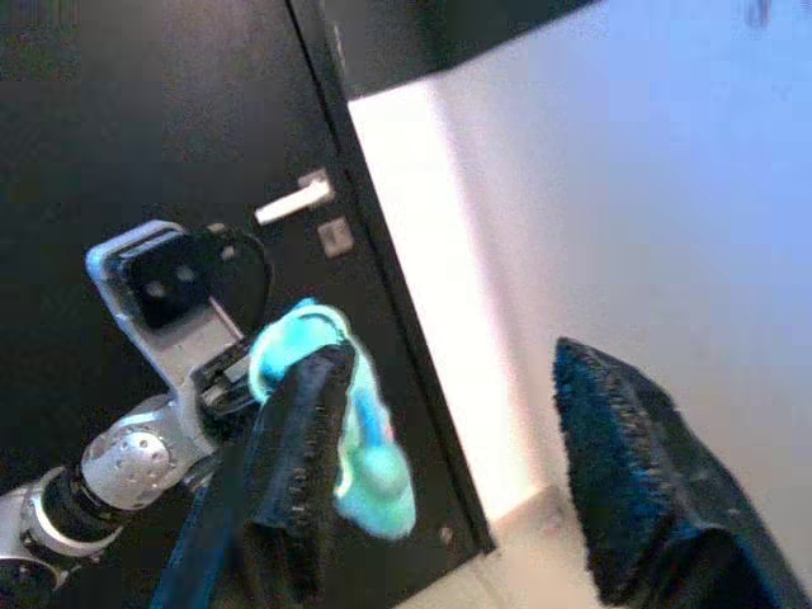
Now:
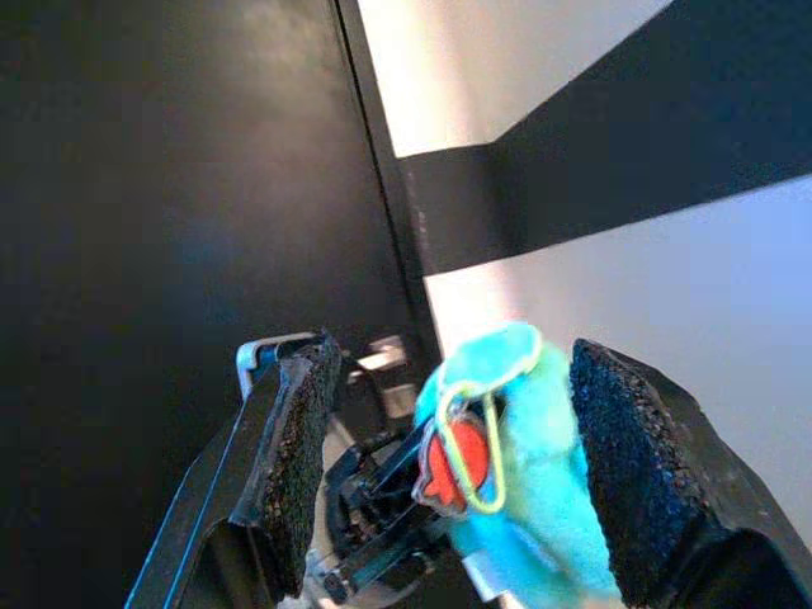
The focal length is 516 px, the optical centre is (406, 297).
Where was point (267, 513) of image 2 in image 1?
on the gripper
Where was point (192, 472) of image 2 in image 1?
on the gripper
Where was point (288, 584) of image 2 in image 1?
on the gripper
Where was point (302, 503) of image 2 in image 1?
on the gripper
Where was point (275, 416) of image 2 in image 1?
on the gripper
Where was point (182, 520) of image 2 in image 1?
on the gripper
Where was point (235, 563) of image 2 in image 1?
on the gripper
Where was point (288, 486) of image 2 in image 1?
on the gripper
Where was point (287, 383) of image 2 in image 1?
on the gripper
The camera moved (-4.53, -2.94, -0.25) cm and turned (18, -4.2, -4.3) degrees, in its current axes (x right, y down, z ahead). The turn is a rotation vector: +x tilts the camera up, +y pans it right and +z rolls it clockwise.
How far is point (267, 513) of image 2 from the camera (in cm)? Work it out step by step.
In image 1: it moves with the camera, so can't triangulate
Estimated depth ~ 7.1 cm
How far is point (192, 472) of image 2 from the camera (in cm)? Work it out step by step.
In image 1: it moves with the camera, so can't triangulate
Estimated depth ~ 7.5 cm
